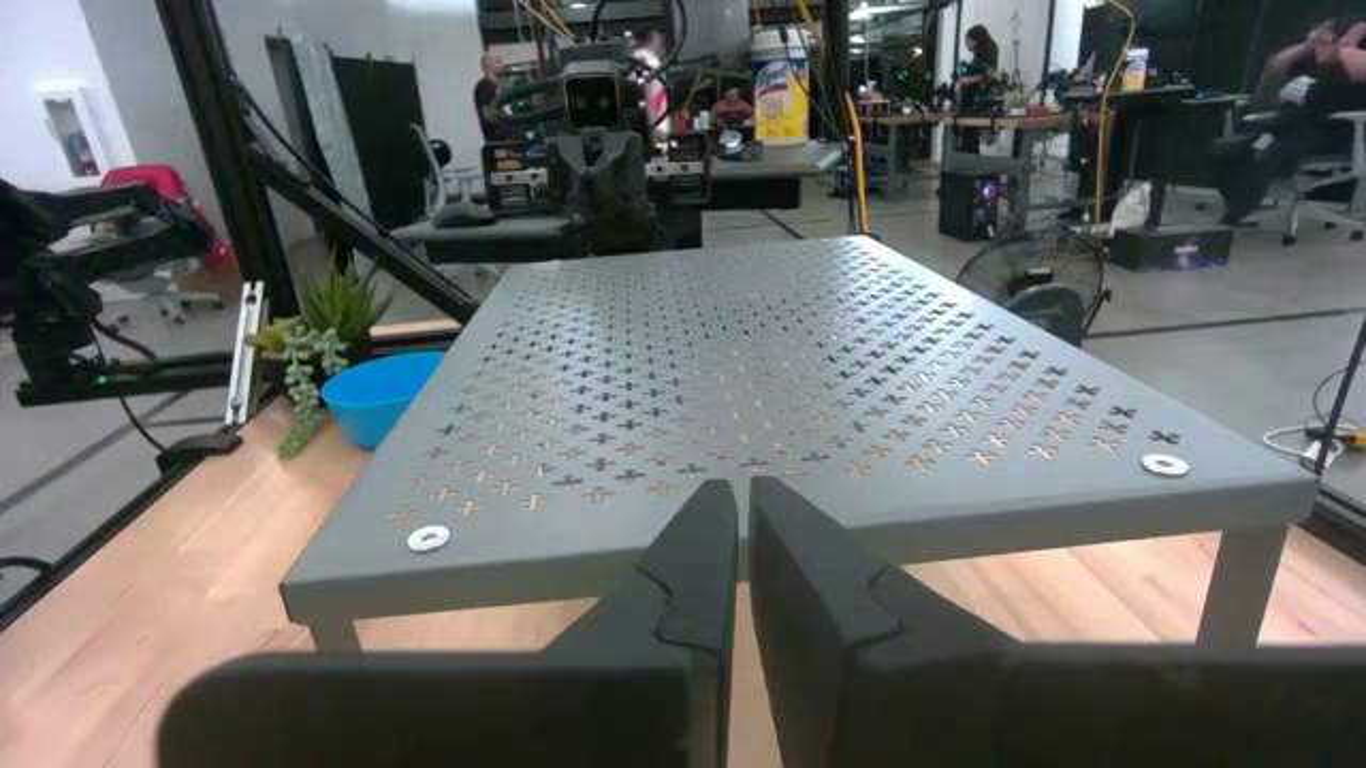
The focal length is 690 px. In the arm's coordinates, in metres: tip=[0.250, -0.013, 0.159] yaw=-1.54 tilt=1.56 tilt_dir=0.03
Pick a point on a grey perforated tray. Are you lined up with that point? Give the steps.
Grey perforated tray: pixel (656, 372)
Spot straight below the gripper: (751, 647)
Gap right in the picture: about -0.021 m
Gap up in the picture: about 0.135 m
Picture right, in the arm's axes = (cos(yaw), sin(yaw)) = (cos(-1.54), sin(-1.54)) = (0.031, -1.000)
Picture up, in the arm's axes = (-sin(yaw), cos(yaw)) = (1.000, 0.031)
Move = gap right * picture right + gap up * picture up = -0.021 * (0.031, -1.000) + 0.135 * (1.000, 0.031) = (0.134, 0.025) m
Target = tip + move = (0.250, -0.013) + (0.134, 0.025) = (0.384, 0.012) m
Distance to move = sqrt(0.134^2 + 0.025^2) = 0.136 m
Lined up (within 0.02 m)? 0.136 >= 0.02, so no
